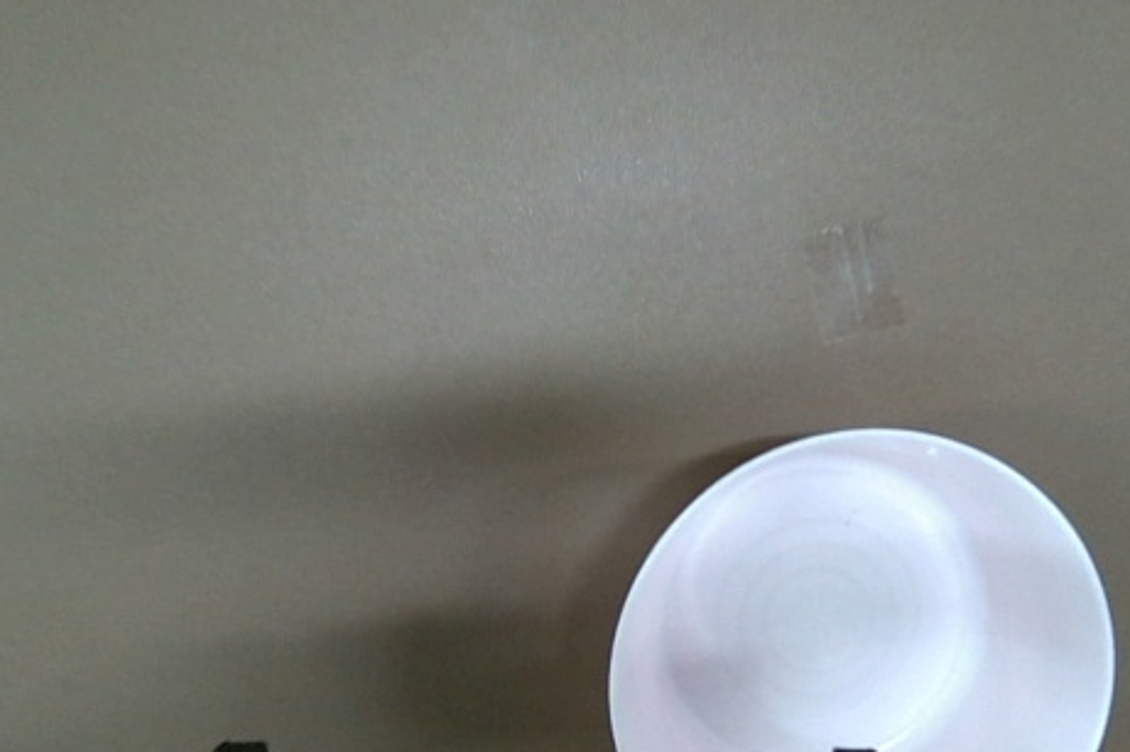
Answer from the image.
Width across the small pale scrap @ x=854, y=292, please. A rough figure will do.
Roughly 21 mm.
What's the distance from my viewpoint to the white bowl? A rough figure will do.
262 mm or so.
